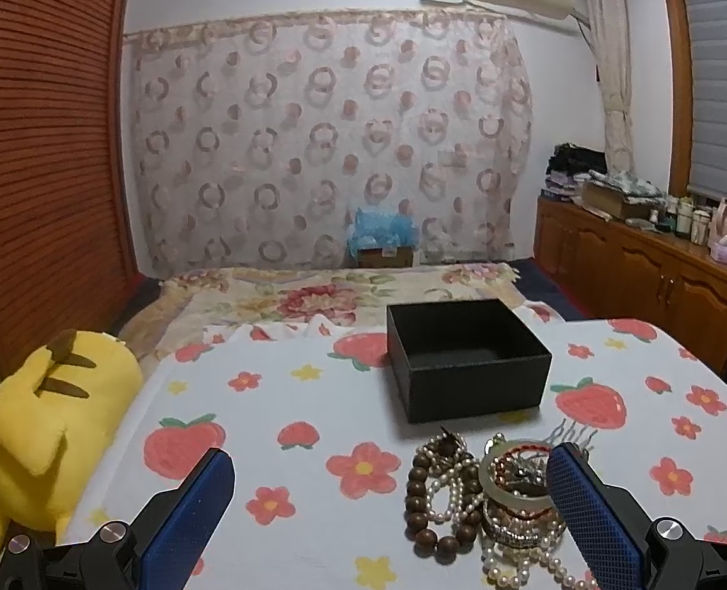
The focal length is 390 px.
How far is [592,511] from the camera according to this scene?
7.0 centimetres

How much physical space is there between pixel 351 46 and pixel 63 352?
2.030m

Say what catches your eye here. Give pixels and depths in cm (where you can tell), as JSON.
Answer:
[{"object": "yellow plush toy", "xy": [45, 422]}, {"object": "floral quilt", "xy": [329, 296], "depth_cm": 133.7}, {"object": "open black box", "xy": [467, 356]}]

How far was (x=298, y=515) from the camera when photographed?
9.12 inches

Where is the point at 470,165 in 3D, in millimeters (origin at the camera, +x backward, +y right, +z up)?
(-2120, 610, 770)

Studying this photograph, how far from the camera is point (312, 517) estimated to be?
23.0cm

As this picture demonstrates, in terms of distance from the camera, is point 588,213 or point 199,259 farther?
point 199,259

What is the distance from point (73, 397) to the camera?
48.4 centimetres

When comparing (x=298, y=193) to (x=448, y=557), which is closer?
(x=448, y=557)

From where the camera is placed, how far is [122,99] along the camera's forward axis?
1.721m

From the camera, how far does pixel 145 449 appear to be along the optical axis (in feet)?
0.945

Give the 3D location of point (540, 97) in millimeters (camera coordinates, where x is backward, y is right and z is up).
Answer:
(-1995, 1055, 1260)

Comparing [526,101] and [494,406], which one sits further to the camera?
[526,101]

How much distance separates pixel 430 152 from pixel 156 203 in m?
1.620

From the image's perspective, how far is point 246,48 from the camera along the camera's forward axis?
177.7 centimetres

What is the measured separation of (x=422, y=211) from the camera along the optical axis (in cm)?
222.4

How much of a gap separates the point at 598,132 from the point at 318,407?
8.605 feet

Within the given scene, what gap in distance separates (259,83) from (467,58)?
1173 mm
